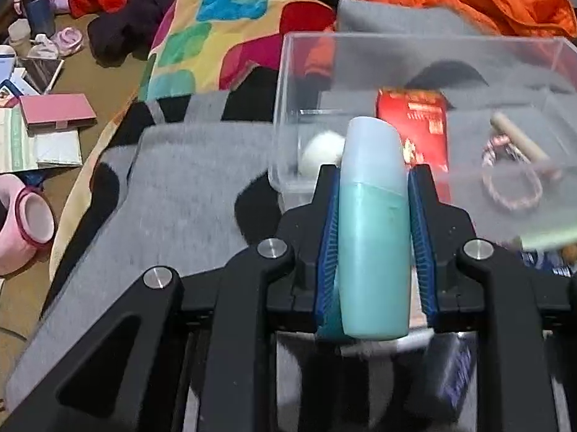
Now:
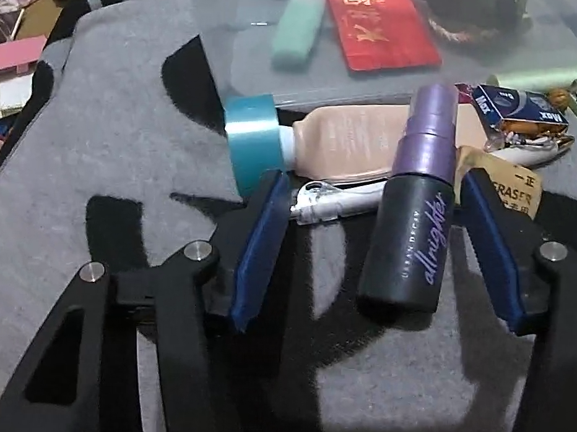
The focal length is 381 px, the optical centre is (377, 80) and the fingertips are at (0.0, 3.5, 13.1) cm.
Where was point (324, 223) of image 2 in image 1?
[379, 359]
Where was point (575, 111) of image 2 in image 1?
out of view
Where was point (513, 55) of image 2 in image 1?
[538, 209]
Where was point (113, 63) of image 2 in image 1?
[183, 189]
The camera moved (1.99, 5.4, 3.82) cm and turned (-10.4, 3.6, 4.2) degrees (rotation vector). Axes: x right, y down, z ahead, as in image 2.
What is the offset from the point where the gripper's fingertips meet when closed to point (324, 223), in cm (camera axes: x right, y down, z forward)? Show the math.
Match in image 1: (379, 359)
Lens distortion: too large to triangulate
Estimated depth ≈ 13.9 cm
Right of the camera ≈ -2.0 cm
Down from the camera ≈ 5.5 cm
Offset = (right, down, depth) - fingertips = (-2.0, 5.5, 13.9) - (0.0, 3.5, 13.1) = (-2.0, 2.0, 0.8) cm
Between the fingers? no
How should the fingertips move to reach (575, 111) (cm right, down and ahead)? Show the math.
Match in image 1: out of view, so can't triangulate
Estimated depth ≈ 19.8 cm
Right of the camera ≈ 11.4 cm
Down from the camera ≈ 1.8 cm
Offset = (right, down, depth) - fingertips = (11.4, 1.8, 19.8) - (0.0, 3.5, 13.1) = (11.4, -1.7, 6.7) cm
Between the fingers? no
